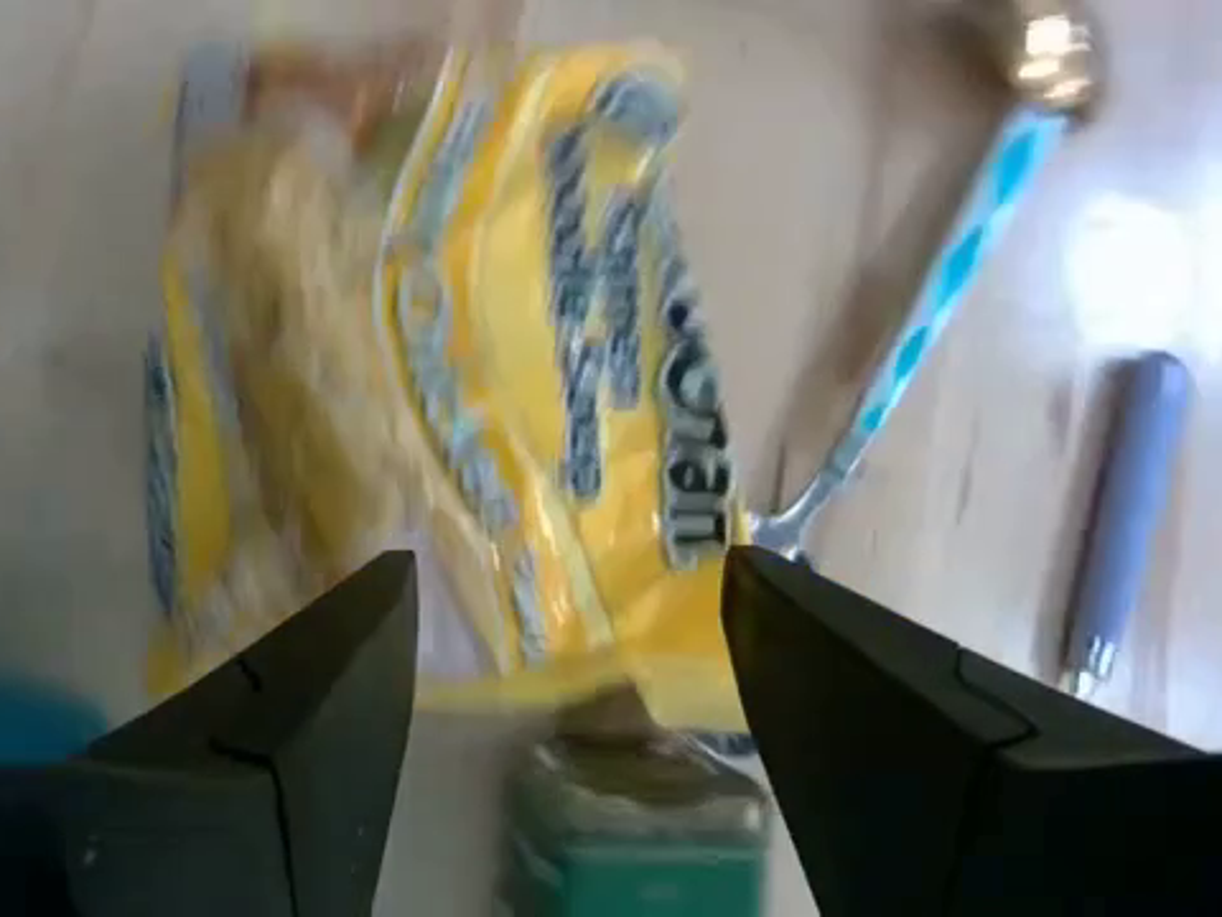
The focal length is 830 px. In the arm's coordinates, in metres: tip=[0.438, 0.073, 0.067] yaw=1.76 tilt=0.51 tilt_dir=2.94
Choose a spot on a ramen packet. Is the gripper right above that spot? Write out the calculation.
Ramen packet: pixel (431, 380)
Where the gripper would land: (529, 582)
Gap right in the picture ≈ -0.018 m
Gap up in the picture ≈ 0.034 m
Picture right, in the arm's axes = (cos(yaw), sin(yaw)) = (cos(1.76), sin(1.76)) = (-0.188, 0.982)
Picture up, in the arm's axes = (-sin(yaw), cos(yaw)) = (-0.982, -0.188)
Move = gap right · picture right + gap up · picture up = -0.018 · (-0.188, 0.982) + 0.034 · (-0.982, -0.188) = (-0.030, -0.024) m
Goal = tip + move = (0.438, 0.073) + (-0.030, -0.024) = (0.408, 0.049) m
Length of the move = √((-0.030)² + (-0.024)²) = 0.038 m
Lined up (within 0.02 m)? 0.038 ≥ 0.02, so no
